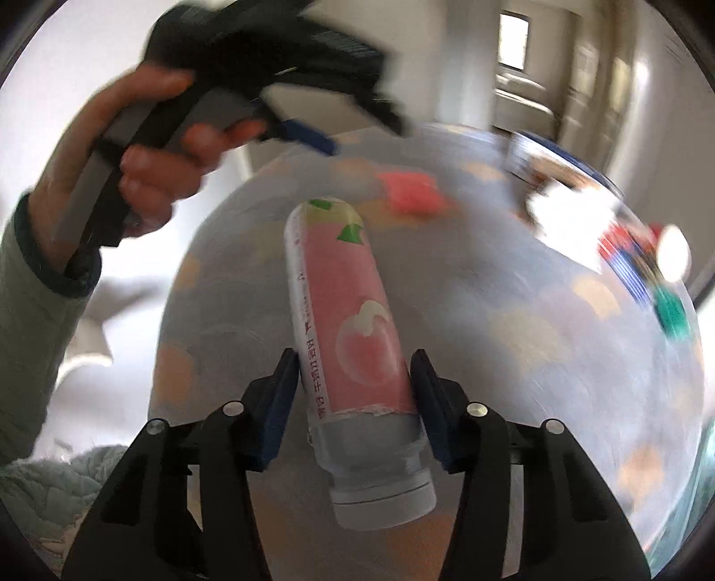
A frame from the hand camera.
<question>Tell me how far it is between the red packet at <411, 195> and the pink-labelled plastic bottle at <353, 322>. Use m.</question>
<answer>0.143 meters.</answer>
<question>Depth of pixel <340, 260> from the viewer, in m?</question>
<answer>0.121 meters.</answer>
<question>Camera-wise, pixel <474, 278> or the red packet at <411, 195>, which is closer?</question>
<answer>Pixel <474, 278>.</answer>
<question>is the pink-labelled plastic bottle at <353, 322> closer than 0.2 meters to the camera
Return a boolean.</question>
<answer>True</answer>
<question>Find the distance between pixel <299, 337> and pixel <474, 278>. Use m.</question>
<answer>0.121 meters.</answer>
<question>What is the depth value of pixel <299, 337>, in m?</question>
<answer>0.110 meters.</answer>
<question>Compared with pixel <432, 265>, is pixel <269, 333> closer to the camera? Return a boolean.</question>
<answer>True</answer>
